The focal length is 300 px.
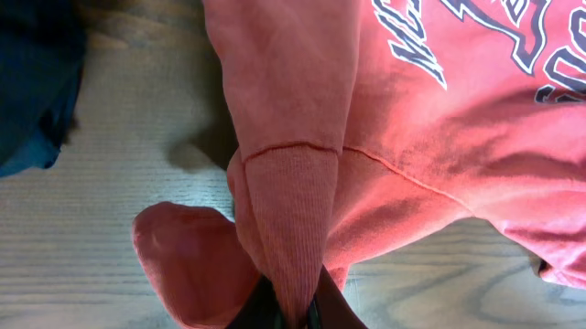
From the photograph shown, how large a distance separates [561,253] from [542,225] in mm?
38

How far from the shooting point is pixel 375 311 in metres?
0.27

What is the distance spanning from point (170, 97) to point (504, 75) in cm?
25.8

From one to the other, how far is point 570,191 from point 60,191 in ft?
1.31

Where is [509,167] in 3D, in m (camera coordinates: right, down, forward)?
(0.180, 0.002, 0.247)

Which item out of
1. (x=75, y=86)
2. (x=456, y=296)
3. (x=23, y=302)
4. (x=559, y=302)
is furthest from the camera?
(x=559, y=302)

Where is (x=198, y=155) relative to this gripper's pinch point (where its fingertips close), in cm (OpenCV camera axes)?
(-6.8, -4.0, 11.6)

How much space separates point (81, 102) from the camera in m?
0.19

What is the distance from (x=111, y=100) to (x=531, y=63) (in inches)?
12.59

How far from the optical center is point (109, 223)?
0.683ft

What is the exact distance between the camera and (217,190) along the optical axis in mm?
218

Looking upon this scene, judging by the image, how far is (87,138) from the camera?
19.6cm

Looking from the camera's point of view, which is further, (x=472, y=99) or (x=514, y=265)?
(x=514, y=265)

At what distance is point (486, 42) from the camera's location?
229 millimetres

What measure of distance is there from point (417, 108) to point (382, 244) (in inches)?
4.28

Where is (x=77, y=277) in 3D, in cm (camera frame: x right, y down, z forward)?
(-15.6, 8.1, 21.1)

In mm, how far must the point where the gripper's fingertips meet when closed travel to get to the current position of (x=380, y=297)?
204

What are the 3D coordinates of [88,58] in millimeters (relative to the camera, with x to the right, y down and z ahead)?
(-132, -69, 188)

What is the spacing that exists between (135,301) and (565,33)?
398mm

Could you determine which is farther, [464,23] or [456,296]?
[456,296]

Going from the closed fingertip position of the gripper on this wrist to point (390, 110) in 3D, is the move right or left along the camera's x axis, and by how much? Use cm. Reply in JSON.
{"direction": "right", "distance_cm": 7.2}

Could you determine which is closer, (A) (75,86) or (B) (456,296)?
(A) (75,86)

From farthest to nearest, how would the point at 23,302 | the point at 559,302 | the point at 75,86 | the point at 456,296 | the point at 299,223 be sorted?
the point at 559,302 > the point at 456,296 > the point at 23,302 > the point at 75,86 > the point at 299,223

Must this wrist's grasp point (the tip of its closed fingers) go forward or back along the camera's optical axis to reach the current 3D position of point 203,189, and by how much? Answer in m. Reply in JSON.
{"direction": "forward", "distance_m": 0.121}

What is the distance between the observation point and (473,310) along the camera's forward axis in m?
0.29

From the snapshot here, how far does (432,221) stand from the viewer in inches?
9.55

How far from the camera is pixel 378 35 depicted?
210mm
